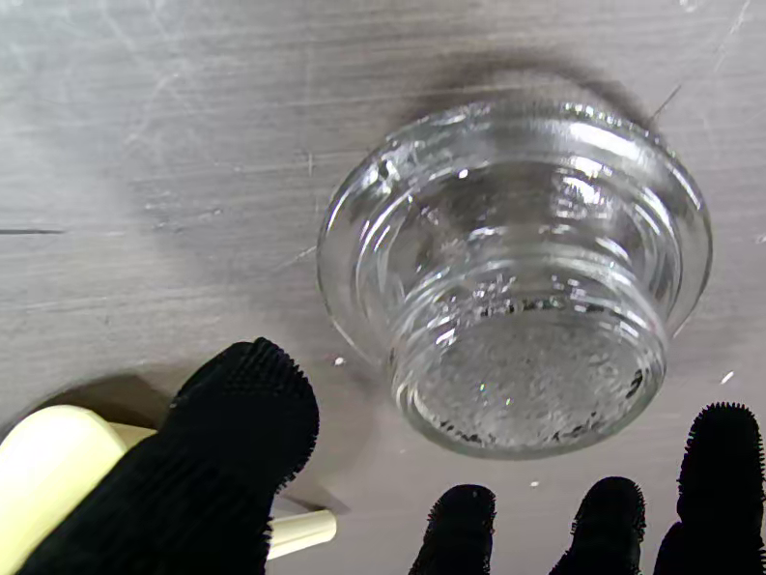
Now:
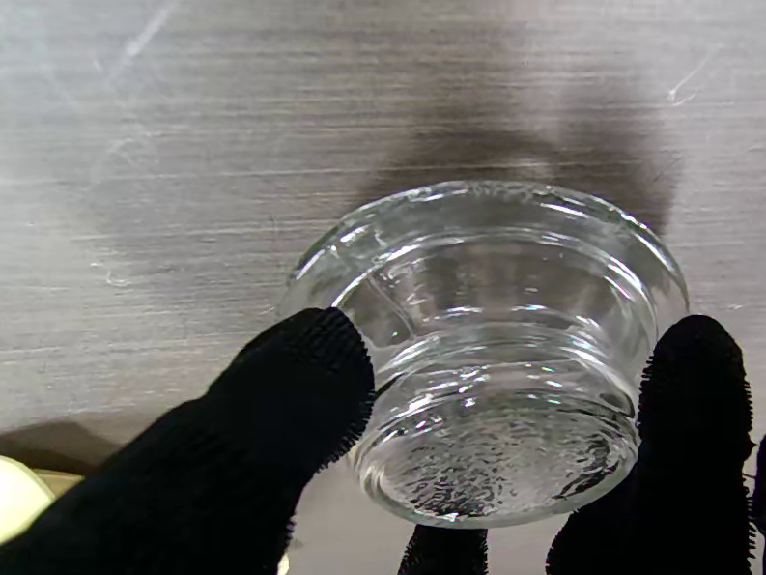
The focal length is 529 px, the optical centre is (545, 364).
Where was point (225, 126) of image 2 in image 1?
[260, 56]
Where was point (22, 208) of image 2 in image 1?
[84, 150]
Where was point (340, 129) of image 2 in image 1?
[365, 53]
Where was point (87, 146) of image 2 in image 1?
[139, 83]
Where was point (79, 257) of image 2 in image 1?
[135, 199]
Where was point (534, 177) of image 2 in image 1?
[554, 96]
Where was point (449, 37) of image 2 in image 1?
out of view
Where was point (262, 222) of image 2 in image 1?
[297, 157]
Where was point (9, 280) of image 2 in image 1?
[75, 226]
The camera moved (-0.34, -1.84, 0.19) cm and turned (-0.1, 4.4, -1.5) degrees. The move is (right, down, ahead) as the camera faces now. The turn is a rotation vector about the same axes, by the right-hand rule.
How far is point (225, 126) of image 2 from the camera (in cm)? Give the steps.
In image 1: (260, 56)
Lens distortion: small
Without the rotation = (260, 56) rotated by (0.1, -4.4, 1.5) degrees = (214, 32)
Shift in y = 32 - 126 = -94 px
Pixels from centre = 32 - 364 = -332 px
Depth = (focal length × move down - pixels from centre × move ahead) / shift = (529 × (-1.84) - (-332) × 0.19) / (-94) = (-973.36 - (-63.08)) / (-94) = -910.28 / (-94) = 9.7 cm
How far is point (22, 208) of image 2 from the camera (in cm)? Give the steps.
In image 1: (84, 150)
Lens distortion: too large to triangulate
Estimated depth ≈ 10.4 cm
